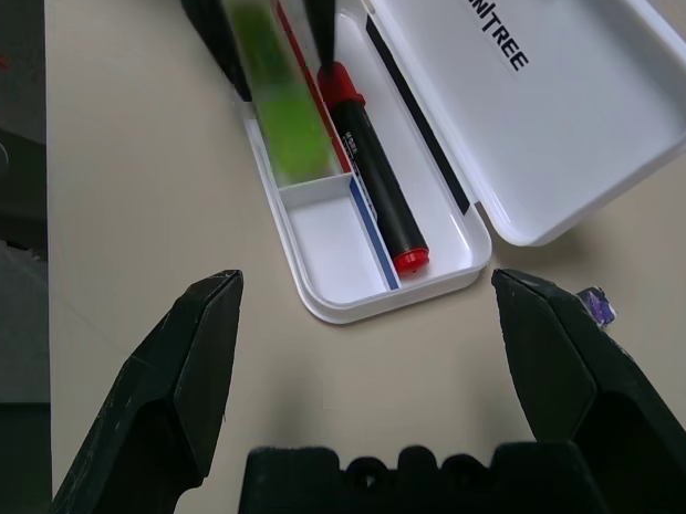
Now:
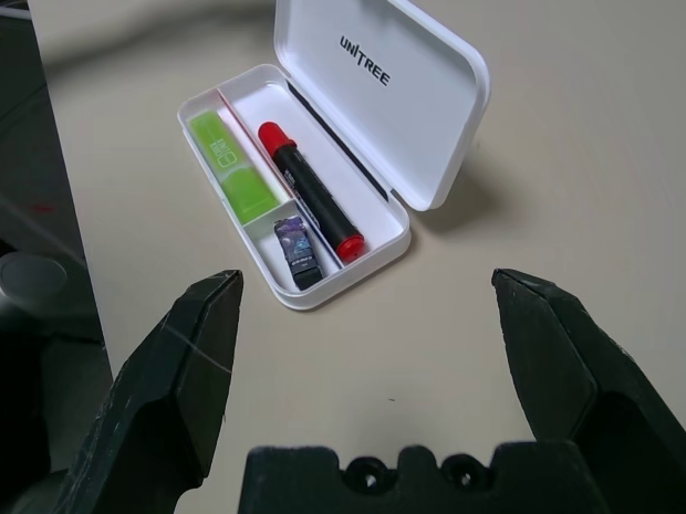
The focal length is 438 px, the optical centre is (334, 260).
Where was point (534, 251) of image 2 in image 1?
[618, 328]
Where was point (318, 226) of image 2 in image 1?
[376, 219]
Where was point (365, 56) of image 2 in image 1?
[499, 22]
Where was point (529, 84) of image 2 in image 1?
hidden
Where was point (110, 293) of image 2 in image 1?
[77, 224]
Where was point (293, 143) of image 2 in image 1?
[362, 100]
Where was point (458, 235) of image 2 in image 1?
hidden
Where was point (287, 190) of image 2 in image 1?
[343, 161]
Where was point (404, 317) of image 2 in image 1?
[455, 367]
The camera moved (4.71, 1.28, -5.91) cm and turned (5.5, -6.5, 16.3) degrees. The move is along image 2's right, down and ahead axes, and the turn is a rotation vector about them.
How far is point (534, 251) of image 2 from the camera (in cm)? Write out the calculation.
Same point in image 1: (618, 328)
Lens distortion: small
With the camera's turn undone = (618, 328) rotated by (-5.5, 6.5, -16.3) degrees = (713, 280)
Disparity in x = 713 - 534 = 179 px
Pixels from centre = 713 - 334 = 379 px
Depth = (focal length * move right - pixels from centre * move ahead) / disparity = (438 * 4.71 - 379 * (-5.91)) / 179 = (2062.98 - (-2239.89)) / 179 = 4302.87 / 179 = 24.0 cm
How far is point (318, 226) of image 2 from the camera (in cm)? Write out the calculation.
Same point in image 1: (376, 219)
Lens distortion: small
With the camera's turn undone = (376, 219) rotated by (-5.5, 6.5, -16.3) degrees = (418, 243)
Disparity in x = 418 - 318 = 100 px
Pixels from centre = 418 - 334 = 84 px
Depth = (focal length * move right - pixels from centre * move ahead) / disparity = (438 * 4.71 - 84 * (-5.91)) / 100 = (2062.98 - (-496.44)) / 100 = 2559.42 / 100 = 25.6 cm
